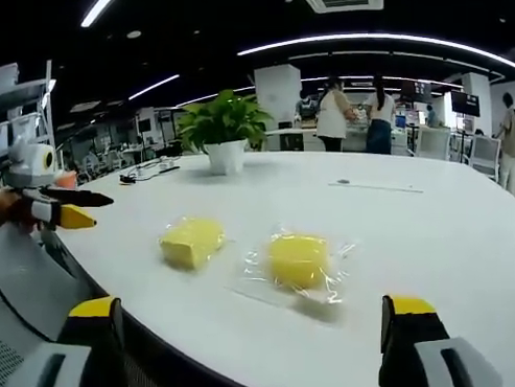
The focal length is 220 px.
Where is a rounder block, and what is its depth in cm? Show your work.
Pixel: (299, 259)
Endpoints: (267, 262), (328, 262)
Size in pixels = 328 - 267 = 61 px
Actual size: about 7.4 cm
Depth = focal length * actual size / size in pixels = 220 * 7.4 / 61 = 26.7 cm
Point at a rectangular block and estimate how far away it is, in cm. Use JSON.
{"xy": [190, 241], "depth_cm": 31.2}
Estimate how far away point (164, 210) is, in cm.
55.6
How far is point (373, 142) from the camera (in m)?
2.348
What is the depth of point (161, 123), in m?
5.293
